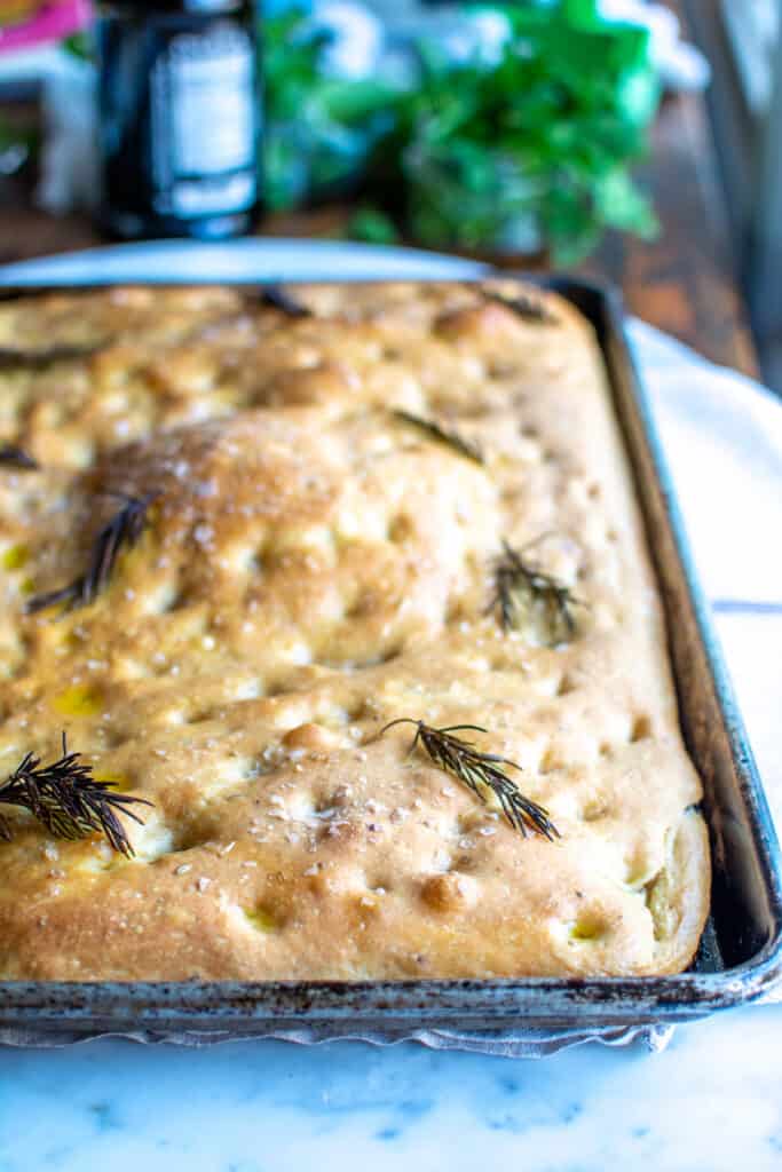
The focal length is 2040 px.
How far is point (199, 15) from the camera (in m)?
0.891
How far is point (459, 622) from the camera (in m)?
0.673
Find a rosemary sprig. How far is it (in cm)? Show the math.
Location: (481, 775)
Opposite edges: (401, 717), (558, 836)
Span in pixels = √((558 - 401)² + (836 - 717)²) = 197 px
Physical span ≈ 5.9 cm
Distance from the camera = focal length · physical span / span in pixels = 2040 · 5.9 / 197 = 61.1 cm
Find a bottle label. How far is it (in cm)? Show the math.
Location: (204, 124)
Opposite edges: (199, 214), (208, 28)
Span in pixels = √((208 - 199)² + (214 - 28)²) = 186 px
Physical span ≈ 8.5 cm
Distance from the camera = focal length · physical span / span in pixels = 2040 · 8.5 / 186 = 93.2 cm
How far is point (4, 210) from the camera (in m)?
1.086
